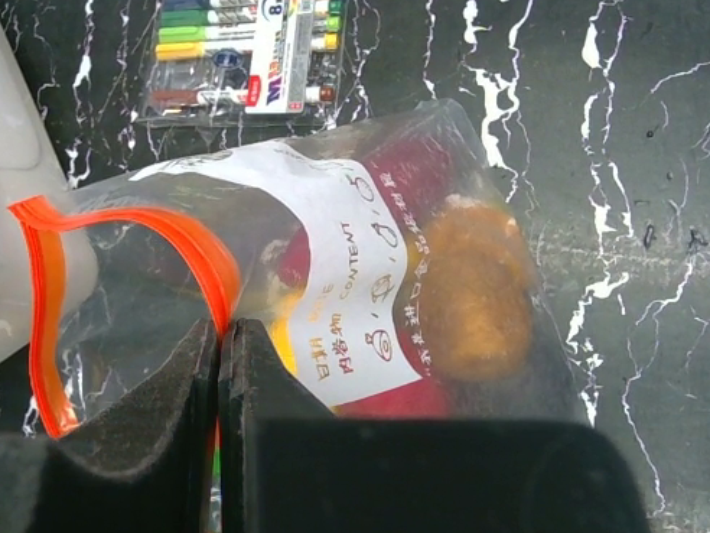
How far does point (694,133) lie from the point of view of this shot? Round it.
36 centimeters

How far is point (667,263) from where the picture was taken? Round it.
36 centimeters

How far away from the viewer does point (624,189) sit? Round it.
37 centimeters

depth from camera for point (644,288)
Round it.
36 centimeters

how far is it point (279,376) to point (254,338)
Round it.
2 centimeters

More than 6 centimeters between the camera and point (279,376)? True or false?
true

